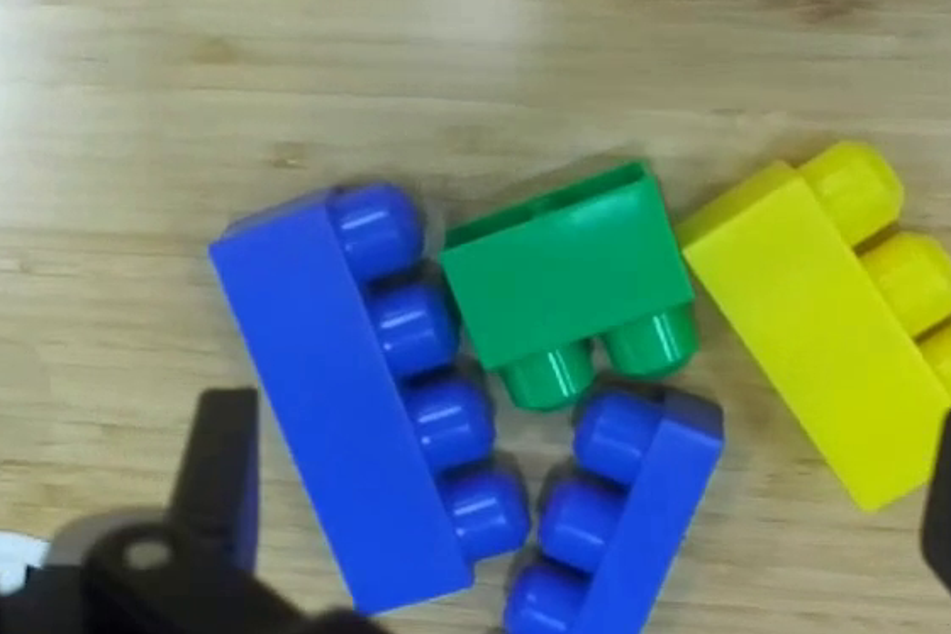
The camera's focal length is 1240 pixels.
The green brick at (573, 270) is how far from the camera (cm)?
34.4 centimeters
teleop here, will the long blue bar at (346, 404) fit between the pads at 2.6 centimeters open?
no
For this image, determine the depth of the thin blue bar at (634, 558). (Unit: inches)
14.2 inches
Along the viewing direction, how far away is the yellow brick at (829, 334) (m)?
0.340 meters
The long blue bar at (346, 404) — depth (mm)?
357 millimeters
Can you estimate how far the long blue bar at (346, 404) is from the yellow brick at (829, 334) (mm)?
135 millimeters
